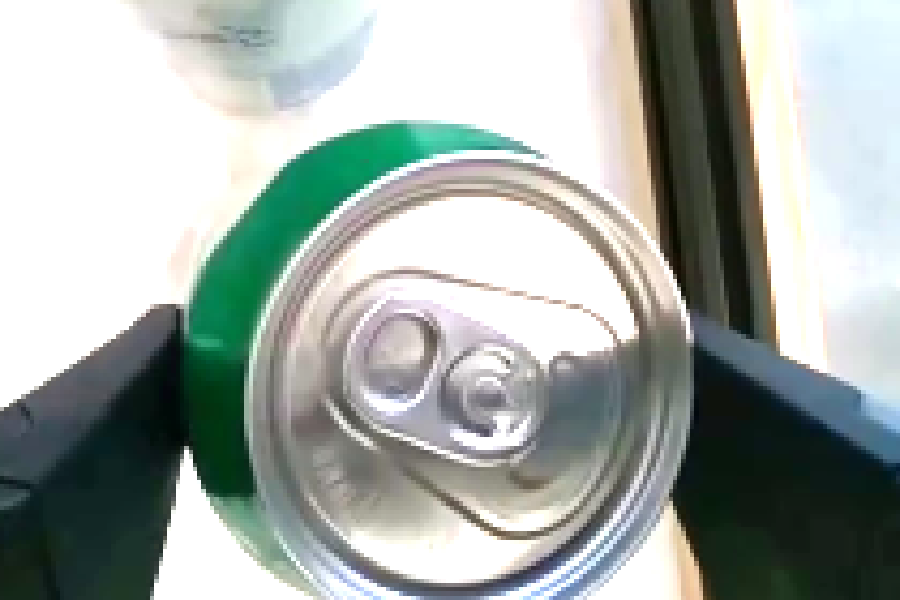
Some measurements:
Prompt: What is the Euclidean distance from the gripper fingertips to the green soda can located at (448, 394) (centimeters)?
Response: 3.0

